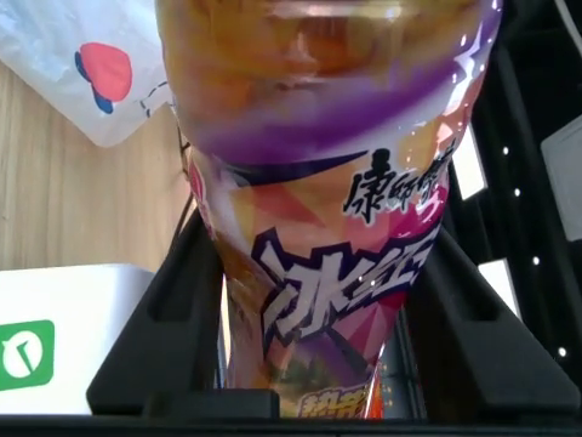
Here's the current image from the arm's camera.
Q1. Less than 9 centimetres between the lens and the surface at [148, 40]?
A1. No

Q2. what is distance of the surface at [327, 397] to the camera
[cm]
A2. Roughly 10.6 centimetres

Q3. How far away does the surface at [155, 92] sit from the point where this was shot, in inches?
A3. Roughly 8.4 inches

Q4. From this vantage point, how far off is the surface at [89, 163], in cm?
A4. Roughly 23.4 centimetres

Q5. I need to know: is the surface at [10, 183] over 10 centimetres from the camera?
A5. Yes

